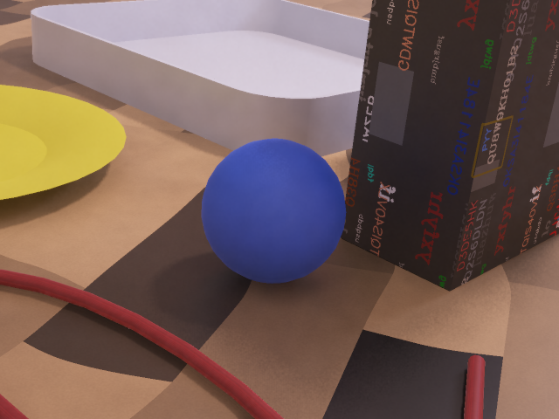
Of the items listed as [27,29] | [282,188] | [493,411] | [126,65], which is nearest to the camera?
[493,411]

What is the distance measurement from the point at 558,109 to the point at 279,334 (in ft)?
0.514

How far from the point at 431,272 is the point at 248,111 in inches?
6.37

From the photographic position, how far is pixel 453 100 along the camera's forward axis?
29.5 cm

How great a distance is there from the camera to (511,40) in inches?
11.03

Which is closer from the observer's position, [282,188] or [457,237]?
[282,188]

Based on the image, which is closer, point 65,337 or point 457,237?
point 65,337

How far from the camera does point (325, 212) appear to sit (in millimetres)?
285

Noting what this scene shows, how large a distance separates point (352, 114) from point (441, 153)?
6.40 inches

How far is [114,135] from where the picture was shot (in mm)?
414

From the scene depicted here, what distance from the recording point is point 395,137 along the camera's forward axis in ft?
1.045

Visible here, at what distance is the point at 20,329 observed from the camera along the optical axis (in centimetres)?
26.5

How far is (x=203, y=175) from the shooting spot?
0.410m

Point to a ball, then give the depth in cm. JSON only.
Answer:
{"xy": [273, 210], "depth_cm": 27.7}

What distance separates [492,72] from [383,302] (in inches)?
3.80

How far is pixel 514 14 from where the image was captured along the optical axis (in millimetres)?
275

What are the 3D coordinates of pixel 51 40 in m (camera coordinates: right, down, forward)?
(-0.166, -0.123, 0.564)

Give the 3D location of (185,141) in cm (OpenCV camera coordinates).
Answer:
(-5.5, -4.0, 45.7)
